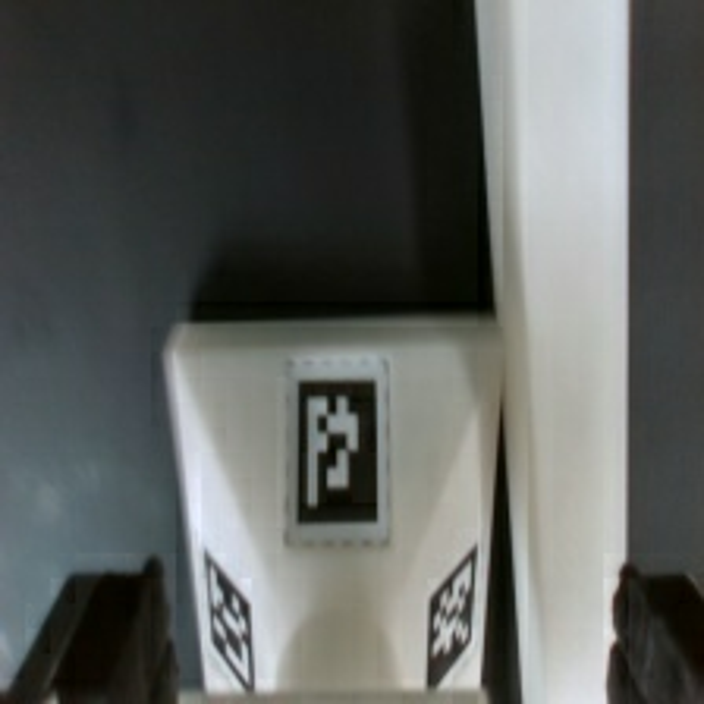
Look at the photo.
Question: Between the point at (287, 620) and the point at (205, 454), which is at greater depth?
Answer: It would be the point at (205, 454).

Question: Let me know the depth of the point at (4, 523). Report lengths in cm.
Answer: Estimated at 15.2 cm.

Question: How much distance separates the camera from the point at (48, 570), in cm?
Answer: Looks like 15.6 cm.

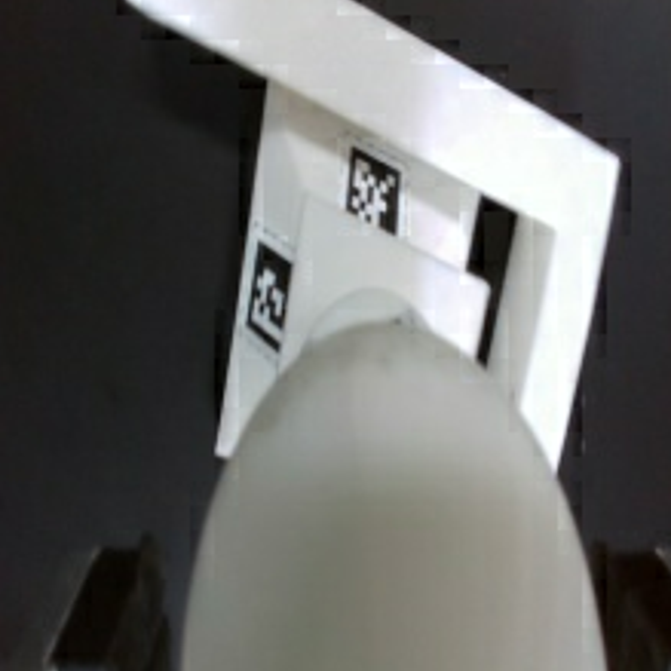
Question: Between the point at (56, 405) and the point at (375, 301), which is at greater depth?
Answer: It would be the point at (56, 405).

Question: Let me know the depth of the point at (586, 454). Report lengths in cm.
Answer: Estimated at 22.4 cm.

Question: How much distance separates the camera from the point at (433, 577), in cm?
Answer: Looks like 6.5 cm.

